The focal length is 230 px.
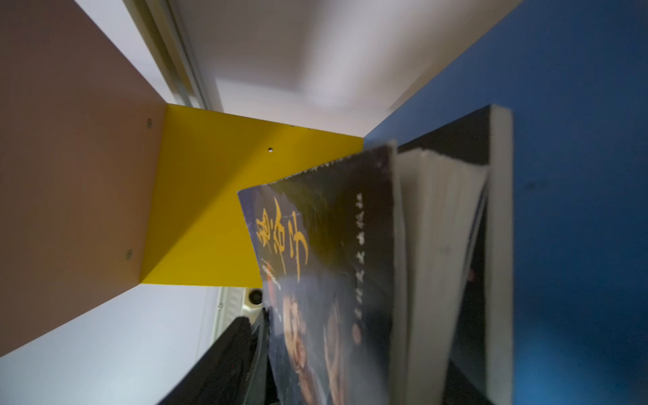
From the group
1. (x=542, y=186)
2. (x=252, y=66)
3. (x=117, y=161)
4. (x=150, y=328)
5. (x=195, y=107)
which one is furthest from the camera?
(x=150, y=328)

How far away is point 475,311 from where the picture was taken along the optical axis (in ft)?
0.372

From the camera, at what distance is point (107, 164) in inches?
7.42

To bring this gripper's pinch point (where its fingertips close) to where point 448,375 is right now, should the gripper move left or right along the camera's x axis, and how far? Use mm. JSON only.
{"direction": "right", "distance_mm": 35}

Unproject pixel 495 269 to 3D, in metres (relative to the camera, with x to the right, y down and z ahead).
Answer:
(0.085, 0.033, 0.110)

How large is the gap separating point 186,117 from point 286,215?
0.258 m

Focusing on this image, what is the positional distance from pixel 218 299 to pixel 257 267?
52.7 cm

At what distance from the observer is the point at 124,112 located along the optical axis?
0.659 ft

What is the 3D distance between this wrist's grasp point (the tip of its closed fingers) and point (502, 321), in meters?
0.089

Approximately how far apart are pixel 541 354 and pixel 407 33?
0.246m

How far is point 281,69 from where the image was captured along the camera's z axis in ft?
0.895

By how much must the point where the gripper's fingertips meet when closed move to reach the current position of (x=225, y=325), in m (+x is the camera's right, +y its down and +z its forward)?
(-0.241, 0.258, 0.490)

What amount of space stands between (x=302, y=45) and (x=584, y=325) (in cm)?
27.6

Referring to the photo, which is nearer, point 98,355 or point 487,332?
point 487,332

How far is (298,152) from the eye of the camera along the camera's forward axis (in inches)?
12.06

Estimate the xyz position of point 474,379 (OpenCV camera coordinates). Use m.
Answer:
(0.075, 0.083, 0.110)

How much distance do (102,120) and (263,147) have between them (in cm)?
15.3

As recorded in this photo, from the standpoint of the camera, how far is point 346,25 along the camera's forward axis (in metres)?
0.218

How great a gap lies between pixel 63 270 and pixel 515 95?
0.979 ft

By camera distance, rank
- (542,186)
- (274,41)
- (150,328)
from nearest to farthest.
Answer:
(542,186), (274,41), (150,328)

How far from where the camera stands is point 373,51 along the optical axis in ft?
0.795

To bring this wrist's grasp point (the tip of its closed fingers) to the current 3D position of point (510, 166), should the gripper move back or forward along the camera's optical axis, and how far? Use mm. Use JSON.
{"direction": "forward", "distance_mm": 22}

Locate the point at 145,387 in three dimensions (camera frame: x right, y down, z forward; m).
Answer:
(-0.473, 0.485, 0.616)

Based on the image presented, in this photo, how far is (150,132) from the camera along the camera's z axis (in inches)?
9.55

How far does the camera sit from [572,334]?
0.088 metres

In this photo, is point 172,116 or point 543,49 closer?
point 543,49

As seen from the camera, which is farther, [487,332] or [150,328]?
[150,328]
